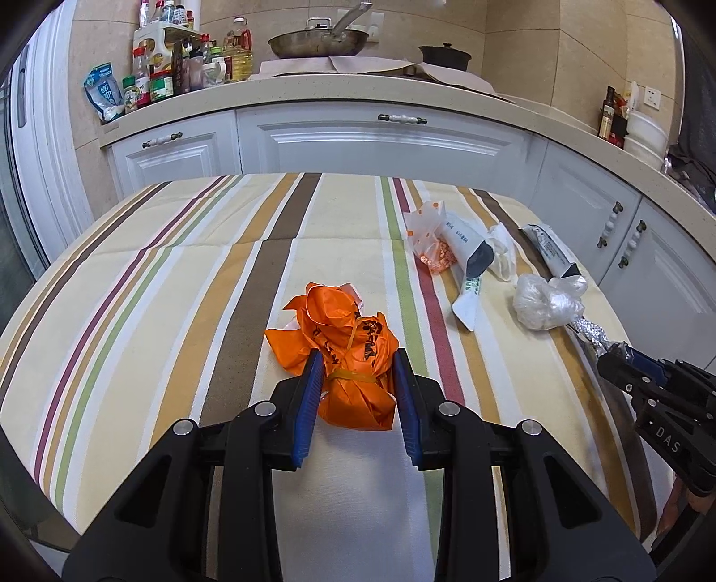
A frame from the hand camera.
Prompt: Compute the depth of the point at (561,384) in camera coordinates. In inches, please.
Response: Looks like 6.0in.

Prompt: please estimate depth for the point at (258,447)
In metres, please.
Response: I'd say 0.061m.

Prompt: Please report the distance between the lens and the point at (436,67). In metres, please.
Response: 0.624m, roughly.

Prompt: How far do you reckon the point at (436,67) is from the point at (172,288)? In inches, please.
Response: Somewhere around 35.4in.

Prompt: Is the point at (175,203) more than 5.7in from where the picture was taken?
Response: yes

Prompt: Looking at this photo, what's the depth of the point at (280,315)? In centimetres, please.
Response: It's roughly 19.4cm from the lens.

